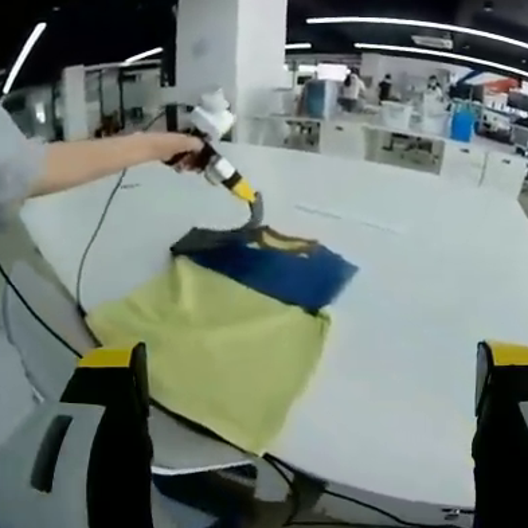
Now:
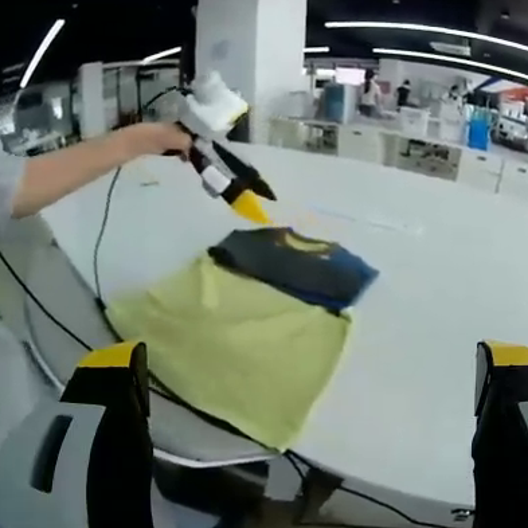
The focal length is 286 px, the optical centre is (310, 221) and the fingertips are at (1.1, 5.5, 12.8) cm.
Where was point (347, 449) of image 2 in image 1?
[327, 452]
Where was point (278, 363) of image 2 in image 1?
[256, 365]
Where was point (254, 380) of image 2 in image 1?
[233, 384]
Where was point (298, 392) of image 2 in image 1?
[277, 395]
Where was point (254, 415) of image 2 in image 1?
[233, 420]
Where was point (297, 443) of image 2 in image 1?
[275, 447]
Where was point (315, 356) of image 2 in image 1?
[293, 358]
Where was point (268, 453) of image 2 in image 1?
[246, 458]
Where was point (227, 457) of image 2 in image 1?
[205, 463]
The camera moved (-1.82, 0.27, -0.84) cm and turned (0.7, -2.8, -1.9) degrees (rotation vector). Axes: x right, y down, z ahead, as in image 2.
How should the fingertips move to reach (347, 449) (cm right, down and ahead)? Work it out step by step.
In image 1: (327, 452)
Lens distortion: too large to triangulate
Depth ≈ 23.4 cm
Right of the camera ≈ 4.0 cm
Down from the camera ≈ 24.7 cm
From the fingertips = (right, down, depth) − fingertips = (4.0, 24.7, 23.4) − (1.1, 5.5, 12.8) = (2.9, 19.2, 10.6) cm
Between the fingers? no
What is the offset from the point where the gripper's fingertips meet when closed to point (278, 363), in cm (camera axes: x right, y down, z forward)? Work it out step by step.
In image 1: (256, 365)
Lens distortion: too large to triangulate
Depth ≈ 34.2 cm
Right of the camera ≈ -4.1 cm
Down from the camera ≈ 18.7 cm
From the fingertips = (right, down, depth) − fingertips = (-4.1, 18.7, 34.2) − (1.1, 5.5, 12.8) = (-5.2, 13.2, 21.4) cm
Between the fingers? no
